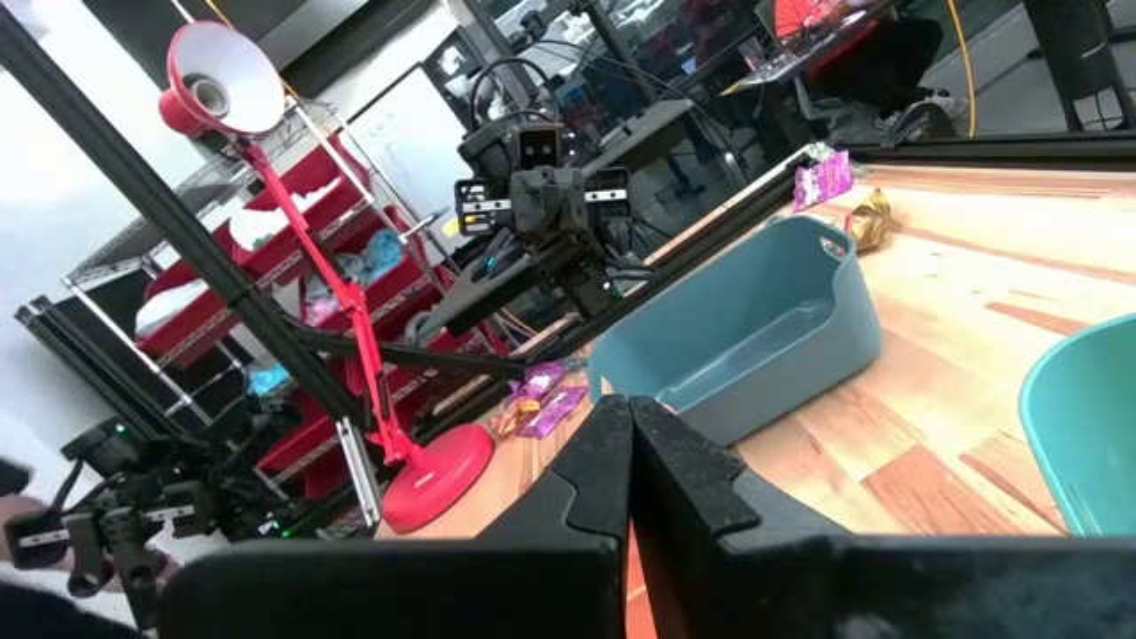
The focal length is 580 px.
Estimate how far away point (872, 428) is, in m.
0.337
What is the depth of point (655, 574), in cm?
8.2
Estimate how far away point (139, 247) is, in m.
2.599
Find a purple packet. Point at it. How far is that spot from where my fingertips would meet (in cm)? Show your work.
Where the fingertips would meet: at (635, 417), depth ≈ 10.9 cm
Purple packet: at (565, 398), depth ≈ 64.8 cm
Ahead = object depth - fingertip depth = 64.8 - 10.9 = 53.9 cm
Right of the fingertips ≈ -2.7 cm
Down from the fingertips ≈ 7.0 cm
Total distance = √(ahead² + right² + down²) = √(53.9² + (-2.7)² + 7.0²) = 54.4 cm
